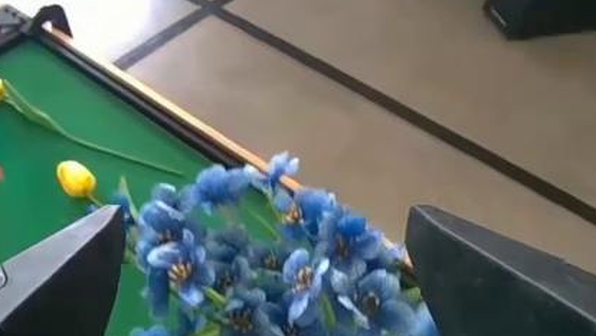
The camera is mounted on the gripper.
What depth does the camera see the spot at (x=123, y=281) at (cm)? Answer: Around 48.2 centimetres.
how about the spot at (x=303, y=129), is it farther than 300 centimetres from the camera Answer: No.
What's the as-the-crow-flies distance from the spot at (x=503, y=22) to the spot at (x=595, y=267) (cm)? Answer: Around 113.5 centimetres.
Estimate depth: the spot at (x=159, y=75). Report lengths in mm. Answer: Around 1815 millimetres.
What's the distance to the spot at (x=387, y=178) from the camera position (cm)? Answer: Around 167.5 centimetres.
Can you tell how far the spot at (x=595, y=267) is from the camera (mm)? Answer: Around 1585 millimetres.
